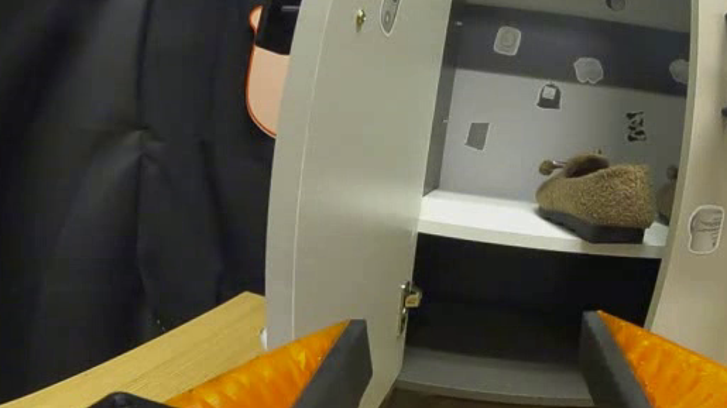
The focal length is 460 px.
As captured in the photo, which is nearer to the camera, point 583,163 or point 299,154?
point 299,154

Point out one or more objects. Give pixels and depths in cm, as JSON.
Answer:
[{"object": "brown fuzzy shoe", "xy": [599, 191], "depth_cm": 37.9}]

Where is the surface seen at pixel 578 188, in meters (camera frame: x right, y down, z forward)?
(0.216, -0.013, 0.422)

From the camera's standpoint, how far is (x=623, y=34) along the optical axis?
1.957ft

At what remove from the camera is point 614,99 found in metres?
0.631

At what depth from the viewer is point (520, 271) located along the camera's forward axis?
0.730 metres

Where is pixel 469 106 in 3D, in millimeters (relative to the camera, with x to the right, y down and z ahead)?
(171, -180, 708)

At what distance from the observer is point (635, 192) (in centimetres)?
35.3

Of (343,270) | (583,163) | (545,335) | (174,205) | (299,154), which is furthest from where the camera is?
(174,205)

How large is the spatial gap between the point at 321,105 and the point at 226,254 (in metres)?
1.018

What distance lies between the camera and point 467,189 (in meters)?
0.746

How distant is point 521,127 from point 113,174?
84.7 cm

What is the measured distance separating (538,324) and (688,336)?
1.077 ft

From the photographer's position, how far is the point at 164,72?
0.936m

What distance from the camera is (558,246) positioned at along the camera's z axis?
421mm

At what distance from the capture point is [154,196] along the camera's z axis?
0.994m

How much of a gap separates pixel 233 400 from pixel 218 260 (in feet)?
3.591

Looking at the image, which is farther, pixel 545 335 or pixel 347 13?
pixel 545 335
